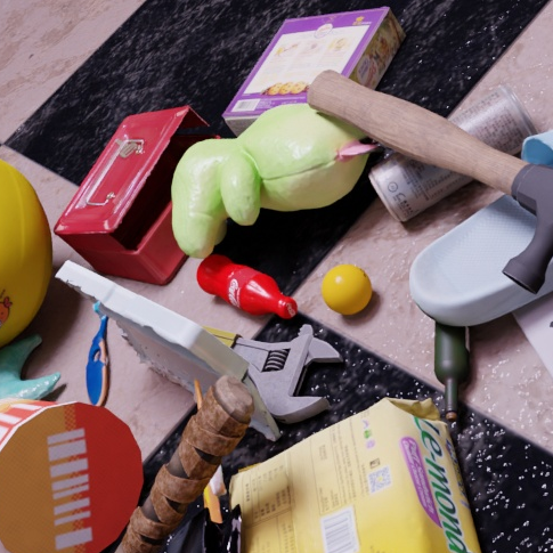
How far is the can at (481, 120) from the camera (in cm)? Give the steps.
Edge pixels: (379, 198), (524, 108)
Physical size ≈ 13.9 cm
Size in pixels = √((524 − 379)² + (198 − 108)²) = 171 px
Focal length ≈ 1050 px
Distance from the camera = focal length × physical size ÷ size in pixels = 1050 × 13.9 ÷ 171 = 85.4 cm
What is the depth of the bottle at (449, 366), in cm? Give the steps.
Edge pixels: (451, 326), (451, 422)
Physical size ≈ 6.8 cm
Size in pixels = 422 − 326 = 96 px
Distance from the camera = focal length × physical size ÷ size in pixels = 1050 × 6.8 ÷ 96 = 74.4 cm
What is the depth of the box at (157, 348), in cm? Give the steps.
Edge pixels: (55, 277), (269, 413)
Physical size ≈ 19.8 cm
Size in pixels = √((269 − 55)² + (413 − 277)²) = 254 px
Distance from the camera = focal length × physical size ÷ size in pixels = 1050 × 19.8 ÷ 254 = 81.9 cm
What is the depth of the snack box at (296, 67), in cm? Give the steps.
Edge pixels: (233, 97), (404, 37)
Physical size ≈ 18.3 cm
Size in pixels = √((404 − 233)² + (97 − 37)²) = 181 px
Distance from the camera = focal length × physical size ÷ size in pixels = 1050 × 18.3 ÷ 181 = 106.2 cm
